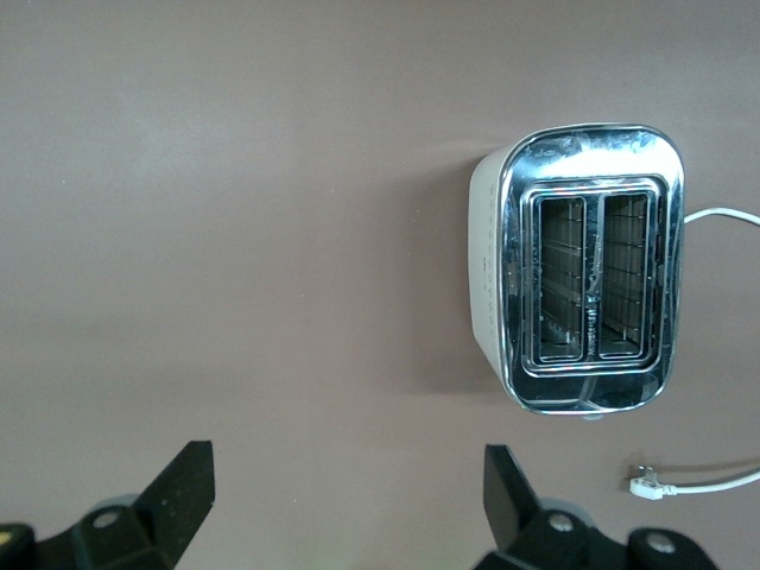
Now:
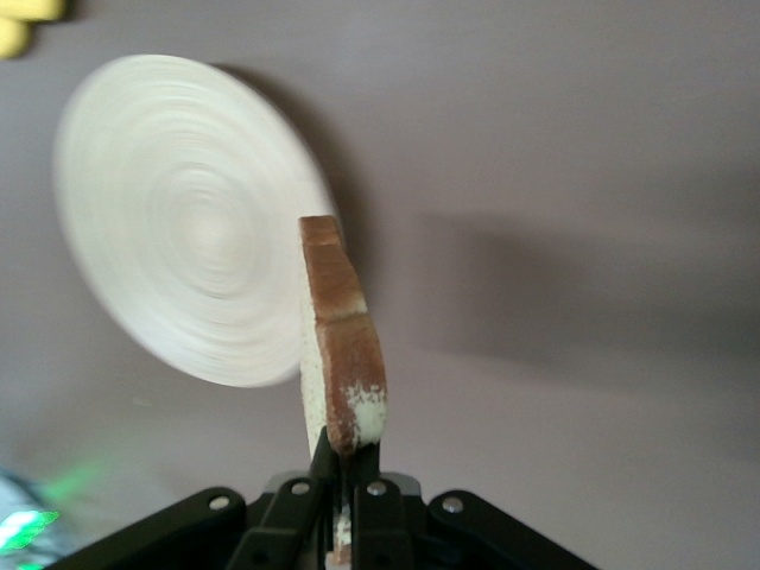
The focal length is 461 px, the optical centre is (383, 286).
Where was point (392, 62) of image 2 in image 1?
[179, 165]
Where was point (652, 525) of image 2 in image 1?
[362, 453]
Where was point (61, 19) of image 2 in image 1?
out of view
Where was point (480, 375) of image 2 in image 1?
[245, 363]
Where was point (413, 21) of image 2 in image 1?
[191, 144]
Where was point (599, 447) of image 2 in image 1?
[323, 402]
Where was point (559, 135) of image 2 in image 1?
[276, 209]
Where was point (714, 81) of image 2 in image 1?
[343, 185]
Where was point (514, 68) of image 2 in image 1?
[249, 173]
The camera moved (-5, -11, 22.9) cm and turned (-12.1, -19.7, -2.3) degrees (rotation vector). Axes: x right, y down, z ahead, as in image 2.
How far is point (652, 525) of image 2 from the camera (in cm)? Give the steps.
In image 1: (362, 453)
Lens distortion: small
Corrected for the turn = (362, 453) rotated by (12.1, 19.7, 2.3) degrees = (517, 355)
Disparity in y = 355 - 525 = -170 px
Pixels from centre = 355 - 286 = 69 px
Depth = (focal length * move down - pixels from centre * move ahead) / disparity = (461 * (-11) - 69 * 22.9) / (-170) = (-5071 - 1580.1) / (-170) = -6651.1 / (-170) = 39.1 cm
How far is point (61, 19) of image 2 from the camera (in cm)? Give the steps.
In image 1: out of view, so can't triangulate
Depth by eye ~ 40.5 cm
